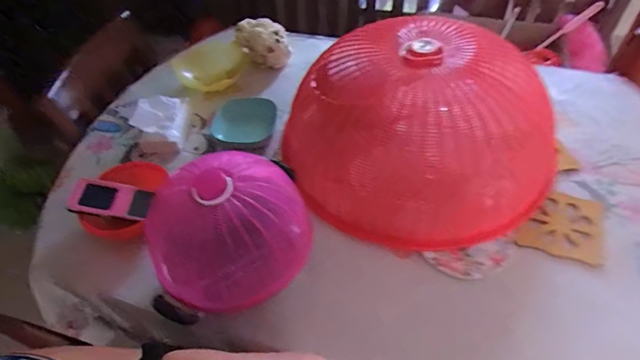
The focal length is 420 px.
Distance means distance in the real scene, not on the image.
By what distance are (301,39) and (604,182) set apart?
0.805 m

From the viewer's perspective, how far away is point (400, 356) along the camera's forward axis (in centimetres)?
66.2

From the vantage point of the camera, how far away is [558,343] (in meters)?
0.620

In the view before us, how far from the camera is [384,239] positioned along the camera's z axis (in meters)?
0.786

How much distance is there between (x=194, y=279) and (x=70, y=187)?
37.1 cm

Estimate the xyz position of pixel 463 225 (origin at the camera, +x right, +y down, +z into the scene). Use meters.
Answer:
(0.267, 0.083, 0.780)

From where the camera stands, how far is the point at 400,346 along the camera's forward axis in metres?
0.669

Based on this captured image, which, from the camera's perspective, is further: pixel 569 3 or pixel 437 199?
pixel 569 3

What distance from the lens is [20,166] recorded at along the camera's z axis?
1123 millimetres

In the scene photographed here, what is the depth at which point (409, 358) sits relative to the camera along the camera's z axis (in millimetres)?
659

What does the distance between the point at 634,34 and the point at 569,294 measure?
104.8 centimetres

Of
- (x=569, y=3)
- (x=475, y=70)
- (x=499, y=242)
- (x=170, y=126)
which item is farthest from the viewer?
(x=569, y=3)

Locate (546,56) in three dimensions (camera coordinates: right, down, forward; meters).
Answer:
(0.723, -0.393, 1.339)

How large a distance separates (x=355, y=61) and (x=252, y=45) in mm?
390

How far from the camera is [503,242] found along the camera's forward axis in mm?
745

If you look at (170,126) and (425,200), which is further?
(170,126)

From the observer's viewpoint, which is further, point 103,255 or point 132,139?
point 132,139

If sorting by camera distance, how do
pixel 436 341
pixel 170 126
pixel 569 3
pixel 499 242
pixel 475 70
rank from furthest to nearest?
pixel 569 3 > pixel 170 126 > pixel 475 70 > pixel 499 242 > pixel 436 341

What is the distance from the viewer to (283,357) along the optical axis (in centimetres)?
38.2

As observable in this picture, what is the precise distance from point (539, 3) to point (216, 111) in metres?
1.158

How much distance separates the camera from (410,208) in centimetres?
77.5

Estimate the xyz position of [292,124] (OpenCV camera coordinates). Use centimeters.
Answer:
(-6.0, -12.0, 91.5)

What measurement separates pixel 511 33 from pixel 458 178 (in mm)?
901
